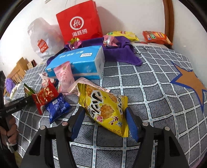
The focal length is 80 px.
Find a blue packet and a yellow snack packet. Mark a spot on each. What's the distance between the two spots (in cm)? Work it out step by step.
Blue packet: pixel (57, 107), depth ≈ 12.3 cm
Yellow snack packet: pixel (105, 108), depth ≈ 9.7 cm
Offset in the image plane ≈ 8.6 cm
Depth offset = 12.3 − 9.7 = 2.6 cm
Distance = √(offset in the image plane² + depth offset²) = √(8.6² + 2.6²) = 9.0 cm
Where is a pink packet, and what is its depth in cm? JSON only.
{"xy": [64, 75], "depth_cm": 14.8}
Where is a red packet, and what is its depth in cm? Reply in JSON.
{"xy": [44, 95], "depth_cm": 13.8}
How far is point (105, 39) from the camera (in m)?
0.290
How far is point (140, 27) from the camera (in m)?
0.370
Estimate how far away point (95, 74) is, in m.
0.171
